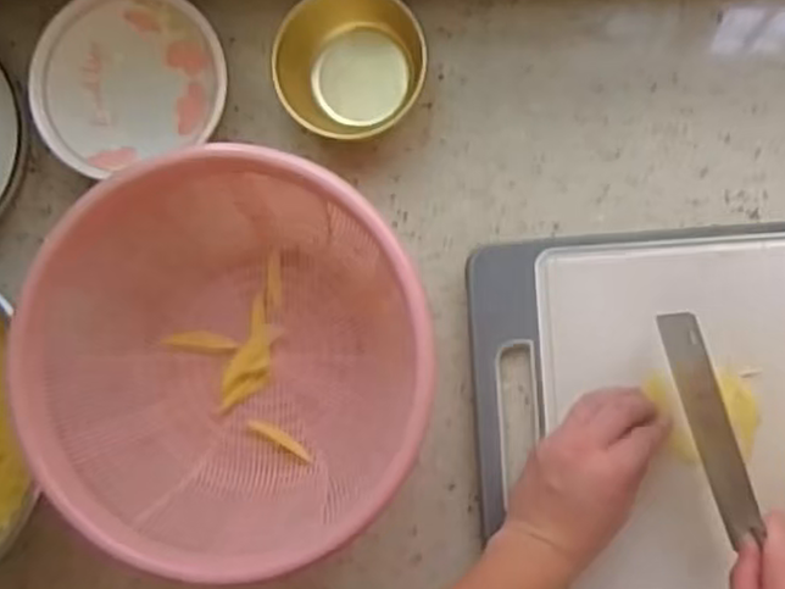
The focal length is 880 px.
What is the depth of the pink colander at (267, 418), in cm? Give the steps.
Edge pixels: (220, 143), (220, 585)
True size ≈ 32.2 cm
Apparent size = 585 − 143 = 442 px
Distance from the camera = focal length × true size / apparent size = 880 × 32.2 / 442 = 64.1 cm
